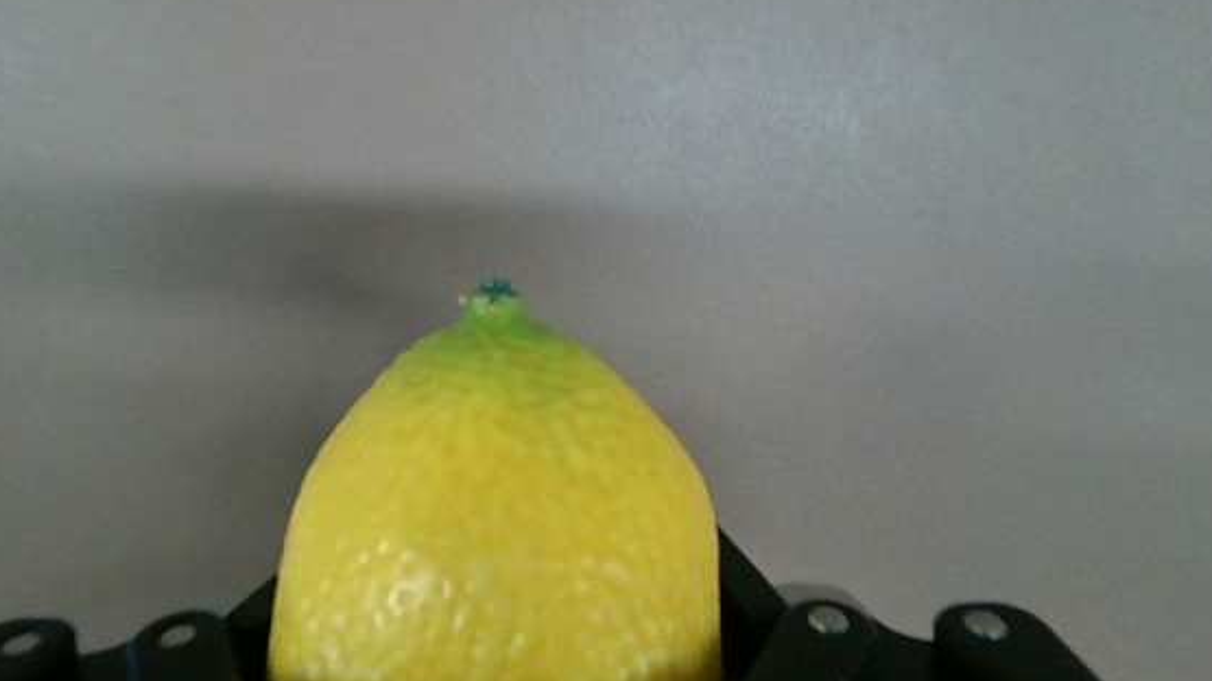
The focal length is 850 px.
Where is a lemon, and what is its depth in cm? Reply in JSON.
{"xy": [501, 553], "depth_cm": 9.0}
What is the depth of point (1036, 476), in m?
0.25
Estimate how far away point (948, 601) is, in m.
0.26
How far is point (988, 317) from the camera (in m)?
0.25
